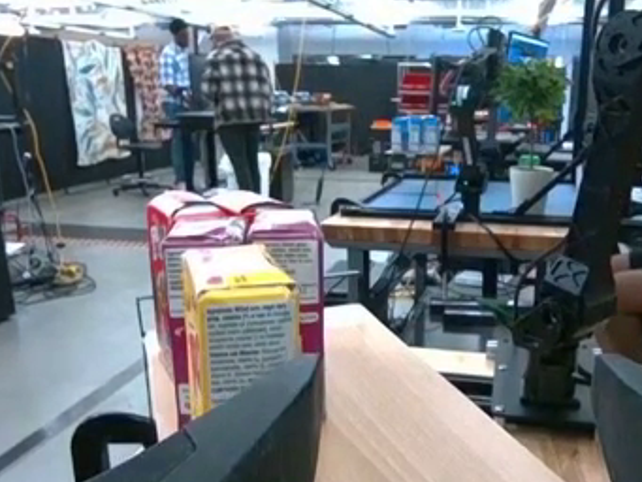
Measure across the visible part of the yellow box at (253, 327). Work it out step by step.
Actual size ≈ 4.5 cm
Edge pixels: (187, 332), (298, 325)
Size in the image = √((298 − 187)² + (332 − 325)²) = 111 px
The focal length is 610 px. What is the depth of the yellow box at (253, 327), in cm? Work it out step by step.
Depth = focal length × actual size ÷ size in the image = 610 × 4.5 ÷ 111 = 24.7 cm
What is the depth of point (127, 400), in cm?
243.4
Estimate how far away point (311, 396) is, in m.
0.093
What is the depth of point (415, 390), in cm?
42.5
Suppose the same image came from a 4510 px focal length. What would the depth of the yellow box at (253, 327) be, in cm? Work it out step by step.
Depth = focal length × actual size ÷ size in the image = 4510 × 4.5 ÷ 111 = 182.8 cm
